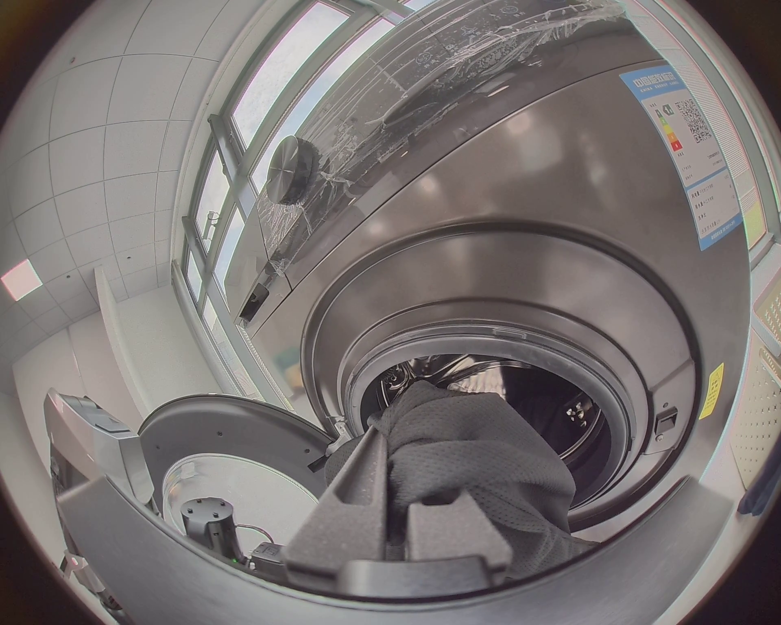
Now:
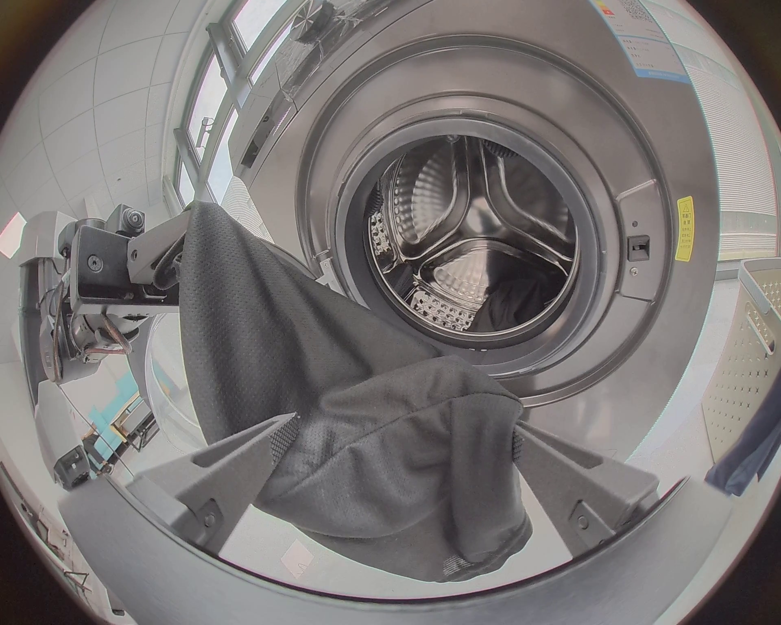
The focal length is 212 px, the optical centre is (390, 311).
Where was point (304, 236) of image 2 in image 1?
[315, 401]
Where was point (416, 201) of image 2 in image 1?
hidden
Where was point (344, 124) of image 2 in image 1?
[347, 316]
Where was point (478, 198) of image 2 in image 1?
hidden
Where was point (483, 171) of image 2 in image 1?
hidden
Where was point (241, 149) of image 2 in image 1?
[240, 299]
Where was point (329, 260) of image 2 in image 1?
[344, 423]
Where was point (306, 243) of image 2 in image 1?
[317, 406]
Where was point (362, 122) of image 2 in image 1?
[368, 318]
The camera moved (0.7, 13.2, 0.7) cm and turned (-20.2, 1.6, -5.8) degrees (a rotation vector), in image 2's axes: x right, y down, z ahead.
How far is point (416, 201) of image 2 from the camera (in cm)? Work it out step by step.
In image 1: hidden, so can't triangulate
Depth ≈ 46.5 cm
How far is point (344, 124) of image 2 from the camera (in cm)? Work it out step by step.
In image 1: (347, 316)
Lens distortion: too large to triangulate
Depth ≈ 17.6 cm
